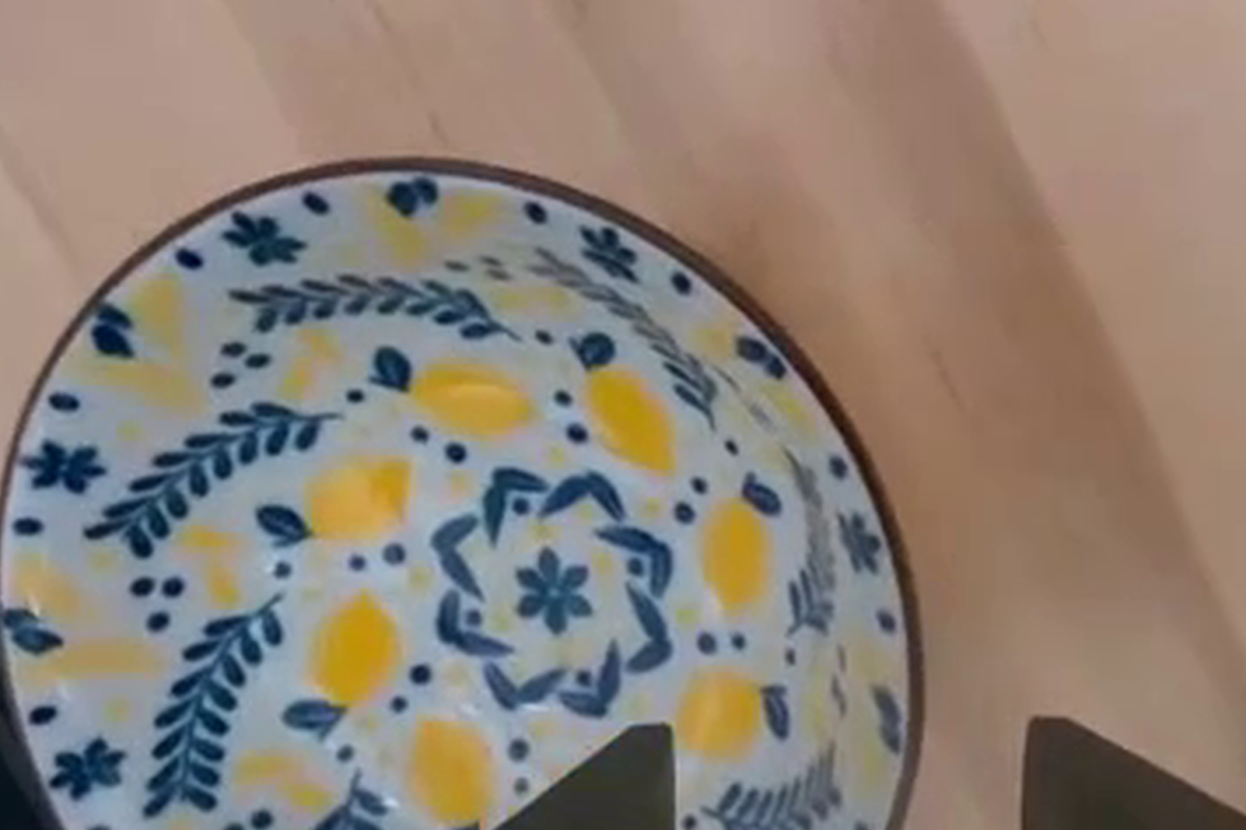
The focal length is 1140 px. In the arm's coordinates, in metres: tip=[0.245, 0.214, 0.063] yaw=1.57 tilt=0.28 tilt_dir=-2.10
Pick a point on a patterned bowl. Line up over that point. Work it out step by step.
Patterned bowl: pixel (446, 516)
Going straight down, the gripper lands at: (885, 704)
Gap right in the picture ≈ -0.076 m
Gap up in the picture ≈ 0.012 m
Picture right, in the arm's axes = (cos(yaw), sin(yaw)) = (cos(1.57), sin(1.57)) = (0.001, 1.000)
Picture up, in the arm's axes = (-sin(yaw), cos(yaw)) = (-1.000, 0.001)
Move = gap right × picture right + gap up × picture up = -0.076 × (0.001, 1.000) + 0.012 × (-1.000, 0.001) = (-0.012, -0.076) m
Target = tip + move = (0.245, 0.214) + (-0.012, -0.076) = (0.233, 0.138) m
Distance to move = √((-0.012)² + (-0.076)²) = 0.077 m
Already lined up (within 0.02 m)? 0.077 ≥ 0.02, so no
